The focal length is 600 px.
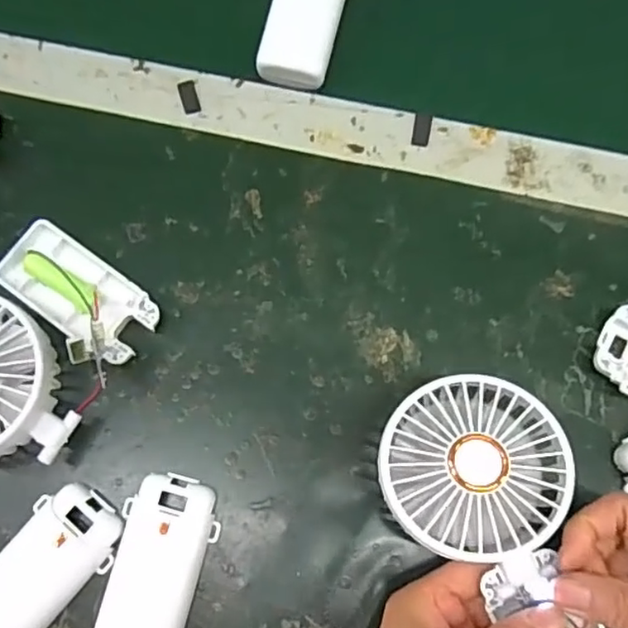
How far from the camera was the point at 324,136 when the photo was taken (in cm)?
38.6

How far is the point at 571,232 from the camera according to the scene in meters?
0.38

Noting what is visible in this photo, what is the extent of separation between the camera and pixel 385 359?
0.34 m

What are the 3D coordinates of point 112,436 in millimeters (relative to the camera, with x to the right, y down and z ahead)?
(-114, 69, 323)

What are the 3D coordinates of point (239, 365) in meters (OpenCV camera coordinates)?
(-0.044, 0.031, 0.338)

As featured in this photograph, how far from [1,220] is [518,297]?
31.2 cm

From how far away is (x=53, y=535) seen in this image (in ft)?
0.95

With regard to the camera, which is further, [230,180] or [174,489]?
[230,180]

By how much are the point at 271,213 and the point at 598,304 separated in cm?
19.6

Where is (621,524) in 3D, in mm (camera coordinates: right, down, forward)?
(137, 97, 276)

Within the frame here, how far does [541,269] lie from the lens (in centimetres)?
36.8

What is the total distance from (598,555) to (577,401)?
0.281 ft

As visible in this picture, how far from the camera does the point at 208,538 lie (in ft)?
1.00

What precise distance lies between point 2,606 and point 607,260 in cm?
38.3

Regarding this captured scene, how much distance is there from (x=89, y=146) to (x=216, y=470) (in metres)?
0.22

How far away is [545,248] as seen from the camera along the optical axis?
372 mm

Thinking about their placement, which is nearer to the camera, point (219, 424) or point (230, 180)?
point (219, 424)

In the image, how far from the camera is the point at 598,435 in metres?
0.34

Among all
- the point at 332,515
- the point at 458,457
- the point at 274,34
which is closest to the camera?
the point at 458,457

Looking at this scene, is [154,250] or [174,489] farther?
[154,250]

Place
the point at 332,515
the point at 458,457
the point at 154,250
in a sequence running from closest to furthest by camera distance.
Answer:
the point at 458,457 < the point at 332,515 < the point at 154,250

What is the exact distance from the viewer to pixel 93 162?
377 millimetres

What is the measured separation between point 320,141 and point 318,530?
0.759 feet
